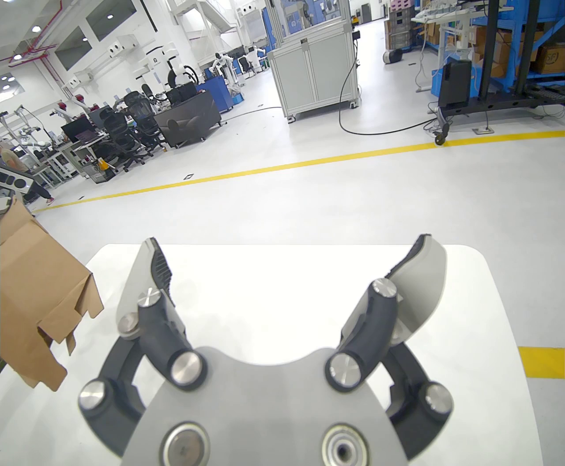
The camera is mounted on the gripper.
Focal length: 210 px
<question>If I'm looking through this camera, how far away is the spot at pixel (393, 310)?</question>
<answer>0.07 meters.</answer>
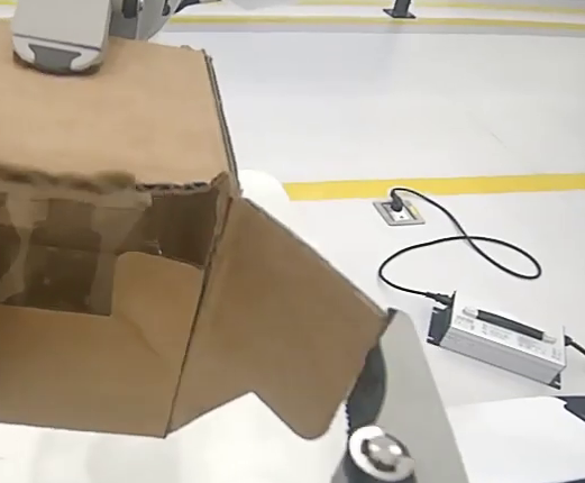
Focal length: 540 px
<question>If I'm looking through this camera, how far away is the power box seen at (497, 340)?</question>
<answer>1.30 meters.</answer>
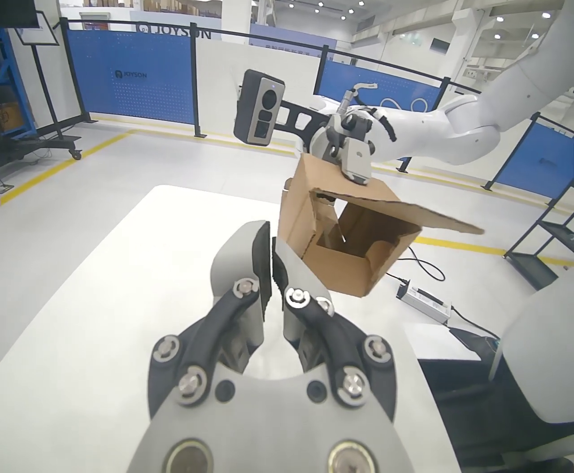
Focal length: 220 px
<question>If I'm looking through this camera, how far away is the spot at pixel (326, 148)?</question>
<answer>0.21 meters.</answer>
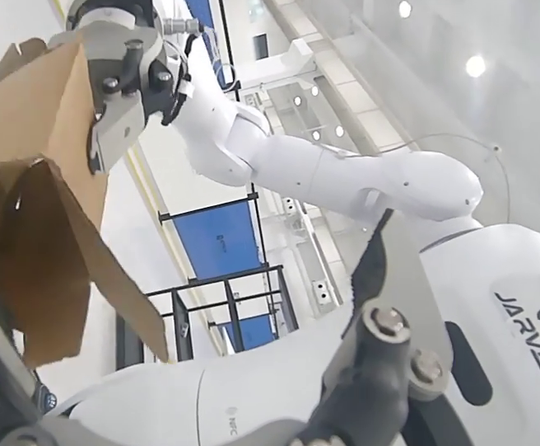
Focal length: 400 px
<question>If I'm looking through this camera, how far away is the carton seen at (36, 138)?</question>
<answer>0.11 meters.</answer>
